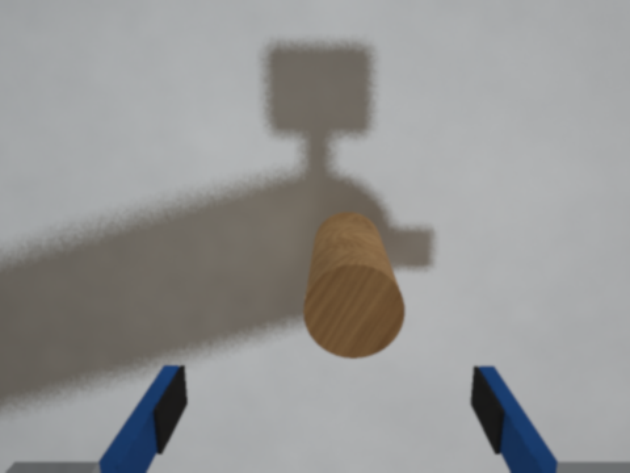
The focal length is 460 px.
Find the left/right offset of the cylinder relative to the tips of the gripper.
0.8cm to the right
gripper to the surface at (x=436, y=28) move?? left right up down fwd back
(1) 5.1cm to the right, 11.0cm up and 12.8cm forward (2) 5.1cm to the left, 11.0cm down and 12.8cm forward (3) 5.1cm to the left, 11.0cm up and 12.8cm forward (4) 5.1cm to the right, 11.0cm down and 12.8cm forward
1
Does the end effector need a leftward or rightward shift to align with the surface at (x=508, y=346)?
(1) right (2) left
1
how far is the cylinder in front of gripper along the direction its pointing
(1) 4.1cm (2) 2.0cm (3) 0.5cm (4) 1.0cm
1
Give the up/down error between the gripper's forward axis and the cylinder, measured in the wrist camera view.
1.1cm up
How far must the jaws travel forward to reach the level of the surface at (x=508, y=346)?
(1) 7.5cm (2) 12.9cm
2
